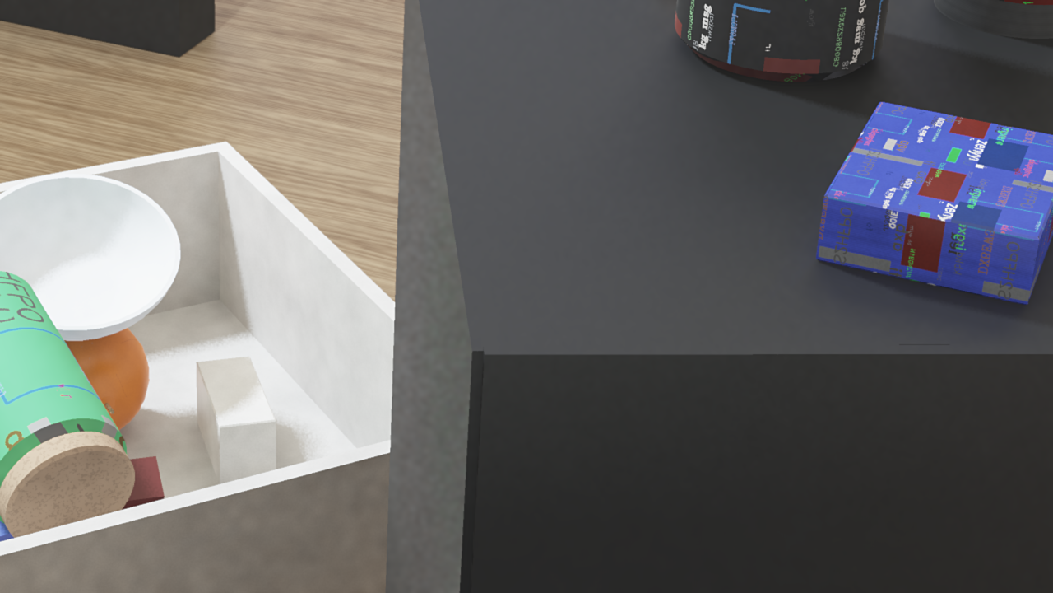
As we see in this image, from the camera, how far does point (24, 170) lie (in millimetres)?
3820

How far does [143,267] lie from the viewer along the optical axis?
4.665ft

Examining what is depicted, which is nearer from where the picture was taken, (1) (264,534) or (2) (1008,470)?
(2) (1008,470)

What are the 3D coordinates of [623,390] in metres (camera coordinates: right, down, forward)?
(0.030, 0.029, 0.691)

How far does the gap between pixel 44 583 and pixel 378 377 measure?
30.5 cm

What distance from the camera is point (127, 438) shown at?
143.6 cm

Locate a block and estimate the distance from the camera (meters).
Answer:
(234, 418), 1.379 meters

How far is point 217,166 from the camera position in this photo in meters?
1.551

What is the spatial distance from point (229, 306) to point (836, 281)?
0.908 m

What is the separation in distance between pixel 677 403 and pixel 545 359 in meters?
0.045

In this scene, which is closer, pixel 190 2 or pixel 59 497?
pixel 59 497

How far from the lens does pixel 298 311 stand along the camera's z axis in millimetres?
1479

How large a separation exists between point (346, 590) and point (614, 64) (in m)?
0.469

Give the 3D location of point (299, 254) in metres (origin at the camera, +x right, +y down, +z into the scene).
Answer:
(-0.148, -0.028, 1.458)

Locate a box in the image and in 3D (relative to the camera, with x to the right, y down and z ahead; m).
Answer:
(943, 203), at (0.136, -0.030, 0.734)

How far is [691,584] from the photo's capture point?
730 millimetres

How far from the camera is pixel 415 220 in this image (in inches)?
37.36

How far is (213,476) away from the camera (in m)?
1.404

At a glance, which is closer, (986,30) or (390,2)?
(986,30)
